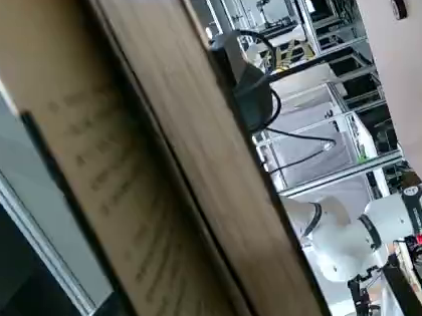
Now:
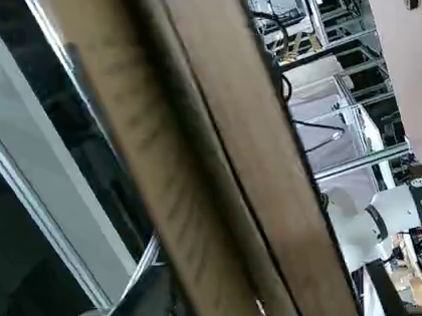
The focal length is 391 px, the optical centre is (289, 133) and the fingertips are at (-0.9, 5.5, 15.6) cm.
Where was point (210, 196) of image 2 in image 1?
[180, 217]
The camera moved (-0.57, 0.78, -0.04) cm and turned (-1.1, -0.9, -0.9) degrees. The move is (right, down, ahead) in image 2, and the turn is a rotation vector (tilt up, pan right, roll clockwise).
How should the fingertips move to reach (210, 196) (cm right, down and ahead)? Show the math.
In image 1: (180, 217)
Lens distortion: too large to triangulate
Depth by eye: about 15.8 cm
Right of the camera = (x - centre x) * depth / focal length = (210 - 289) * 15.8 / 391 = -3.2 cm
Down from the camera = (y - centre y) * depth / focal length = (196 - 133) * 15.8 / 391 = 2.5 cm
From the fingertips = (right, down, depth) - fingertips = (-3.2, 2.5, 15.8) - (-0.9, 5.5, 15.6) = (-2.3, -3.0, 0.2) cm
If I closed now, would that point be between the fingertips? no
